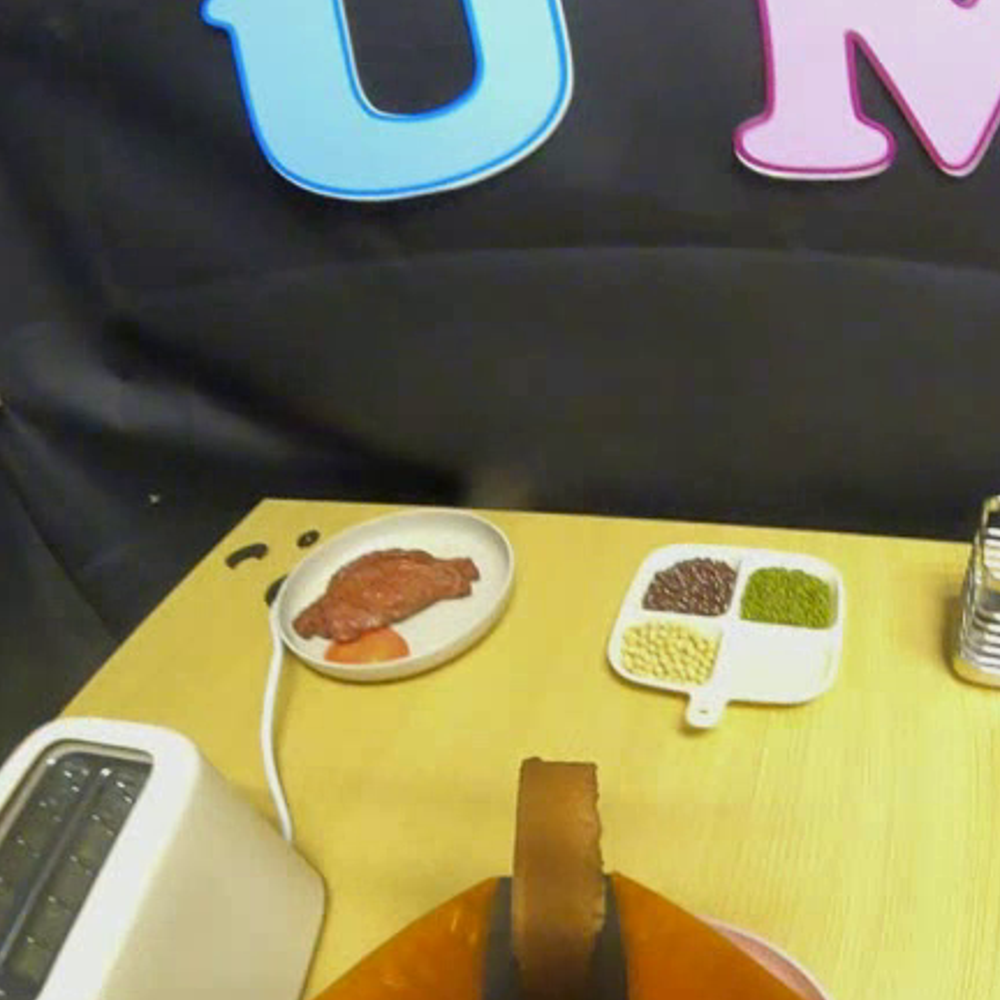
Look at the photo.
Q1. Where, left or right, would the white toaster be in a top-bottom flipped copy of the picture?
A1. left

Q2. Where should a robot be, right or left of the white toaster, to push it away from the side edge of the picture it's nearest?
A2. left

